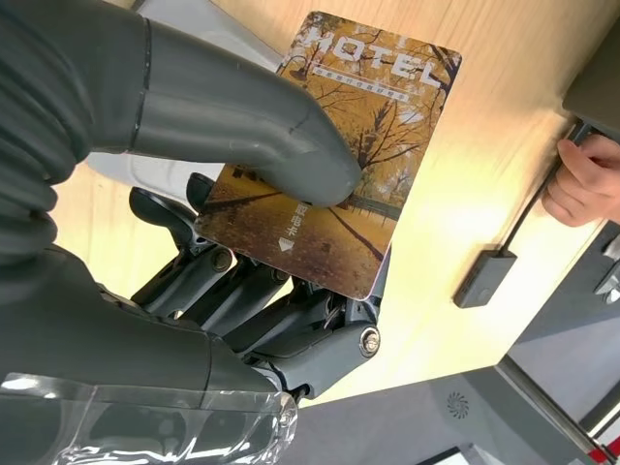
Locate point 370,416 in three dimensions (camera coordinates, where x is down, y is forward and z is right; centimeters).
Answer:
(105.9, 237.3, 35.1)

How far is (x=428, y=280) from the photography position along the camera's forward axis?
1.368 feet

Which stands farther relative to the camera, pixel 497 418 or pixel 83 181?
pixel 497 418

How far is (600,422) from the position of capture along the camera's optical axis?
4.507m

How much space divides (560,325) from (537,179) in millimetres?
3173

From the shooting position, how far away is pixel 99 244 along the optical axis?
24.9 centimetres

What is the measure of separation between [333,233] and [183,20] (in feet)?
0.384

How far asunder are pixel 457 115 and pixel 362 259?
0.228 metres

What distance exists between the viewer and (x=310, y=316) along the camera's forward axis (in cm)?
13.1

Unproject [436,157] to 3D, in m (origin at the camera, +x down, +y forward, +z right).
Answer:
(-0.059, 0.321, 0.099)

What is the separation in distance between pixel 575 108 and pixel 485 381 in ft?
4.420

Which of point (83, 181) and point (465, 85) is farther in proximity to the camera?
point (465, 85)

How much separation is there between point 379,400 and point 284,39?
2383mm

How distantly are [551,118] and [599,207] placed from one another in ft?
0.353

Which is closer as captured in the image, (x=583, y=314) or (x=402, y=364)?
(x=402, y=364)

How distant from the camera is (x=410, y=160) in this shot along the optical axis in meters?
0.126

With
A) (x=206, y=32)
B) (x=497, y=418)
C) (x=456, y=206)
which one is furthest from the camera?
(x=497, y=418)

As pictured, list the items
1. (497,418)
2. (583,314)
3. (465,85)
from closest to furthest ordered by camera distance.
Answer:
(465,85) < (497,418) < (583,314)

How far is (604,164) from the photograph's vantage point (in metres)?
0.365

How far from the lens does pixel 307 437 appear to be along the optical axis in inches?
86.36

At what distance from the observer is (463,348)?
0.550 meters

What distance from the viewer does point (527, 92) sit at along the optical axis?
32.4 centimetres

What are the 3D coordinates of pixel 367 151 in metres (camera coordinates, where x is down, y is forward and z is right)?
(-0.025, 0.128, 0.018)
